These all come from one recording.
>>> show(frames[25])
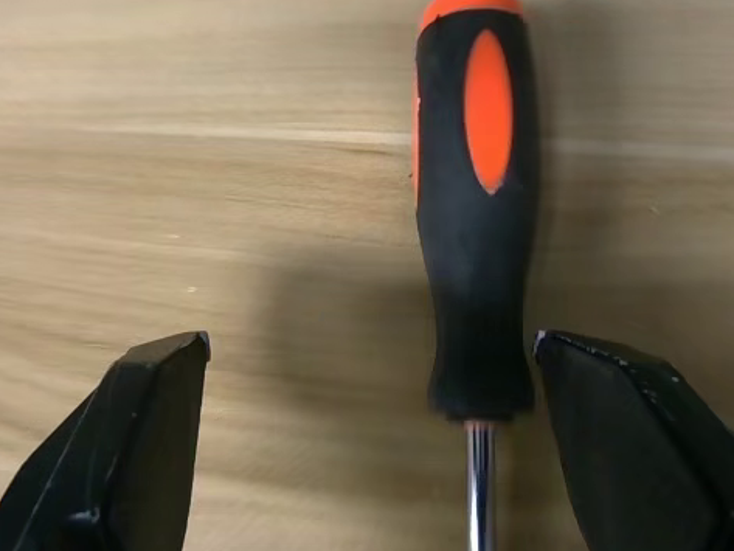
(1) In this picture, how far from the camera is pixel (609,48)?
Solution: 0.141 m
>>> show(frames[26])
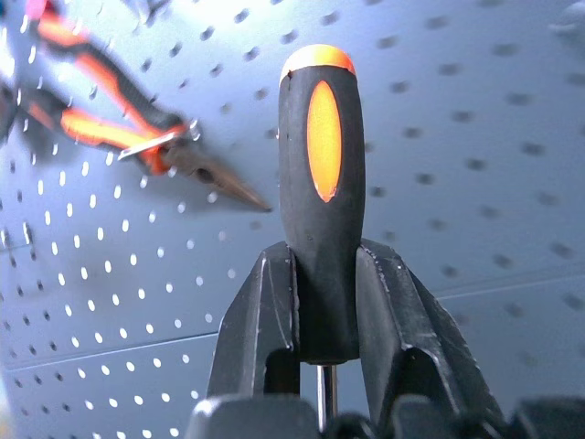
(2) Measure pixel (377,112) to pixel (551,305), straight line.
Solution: 0.123 m
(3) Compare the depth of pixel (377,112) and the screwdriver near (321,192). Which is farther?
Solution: Pixel (377,112)
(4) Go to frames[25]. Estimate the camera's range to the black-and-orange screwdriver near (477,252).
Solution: 0.114 m
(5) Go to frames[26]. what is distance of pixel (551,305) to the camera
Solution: 0.166 m
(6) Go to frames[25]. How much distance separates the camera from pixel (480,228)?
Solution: 0.114 m
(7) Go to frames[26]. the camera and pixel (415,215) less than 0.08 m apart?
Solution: No
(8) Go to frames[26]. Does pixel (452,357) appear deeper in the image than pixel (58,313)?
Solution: No
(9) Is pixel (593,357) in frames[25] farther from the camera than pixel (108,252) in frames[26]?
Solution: No
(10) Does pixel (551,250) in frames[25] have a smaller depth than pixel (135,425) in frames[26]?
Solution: Yes
